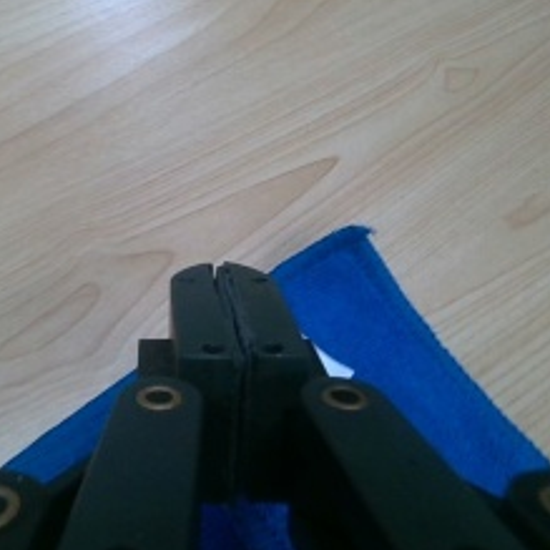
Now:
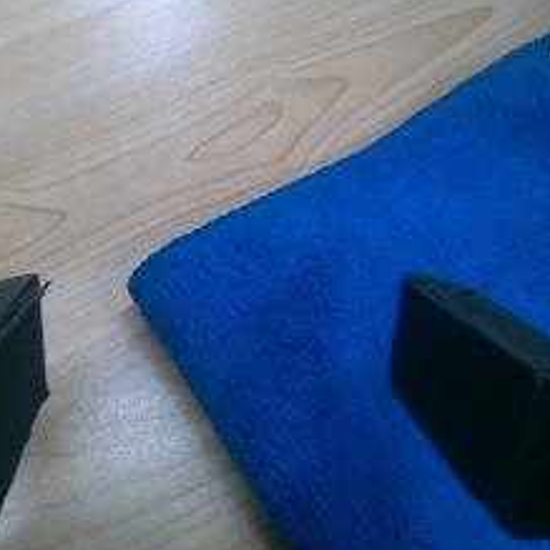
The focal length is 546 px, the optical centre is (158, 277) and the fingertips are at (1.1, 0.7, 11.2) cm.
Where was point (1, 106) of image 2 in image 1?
out of view
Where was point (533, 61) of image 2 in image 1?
[352, 240]
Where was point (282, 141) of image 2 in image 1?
[94, 332]
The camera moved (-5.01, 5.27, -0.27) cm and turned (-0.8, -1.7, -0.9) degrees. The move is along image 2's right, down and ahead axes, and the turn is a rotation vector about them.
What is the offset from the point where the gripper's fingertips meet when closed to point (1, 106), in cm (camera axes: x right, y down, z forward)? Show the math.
Same point in image 1: out of view, so can't triangulate
Depth ~ 15.7 cm
Right of the camera = (x - centre x) * depth / focal length = (1 - 158) * 15.7 / 546 = -4.5 cm
Down from the camera = (y - centre y) * depth / focal length = (106 - 277) * 15.7 / 546 = -4.9 cm
From the fingertips = (right, down, depth) - fingertips = (-4.5, -4.9, 15.7) - (1.1, 0.7, 11.2) = (-5.6, -5.6, 4.5) cm
Between the fingers? no
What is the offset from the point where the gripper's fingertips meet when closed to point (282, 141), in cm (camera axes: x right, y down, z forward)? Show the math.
Same point in image 1: (94, 332)
Lens distortion: small
With the camera's turn undone = (94, 332) rotated by (0.8, 1.7, 0.9) degrees = (110, 323)
Shift in y = 323 - 141 = 182 px
Pixels from centre = 323 - 277 = 46 px
Depth = (focal length * move down - pixels from centre * move ahead) / shift = (546 * 5.27 - 46 * (-0.27)) / 182 = (2877.42 - (-12.42)) / 182 = 2889.84 / 182 = 15.9 cm
Right of the camera = (x - centre x) * depth / focal length = (282 - 158) * 15.9 / 546 = 3.6 cm
Down from the camera = (y - centre y) * depth / focal length = (141 - 277) * 15.9 / 546 = -4.0 cm
From the fingertips = (right, down, depth) - fingertips = (3.6, -4.0, 15.9) - (1.1, 0.7, 11.2) = (2.5, -4.7, 4.7) cm
Between the fingers? no
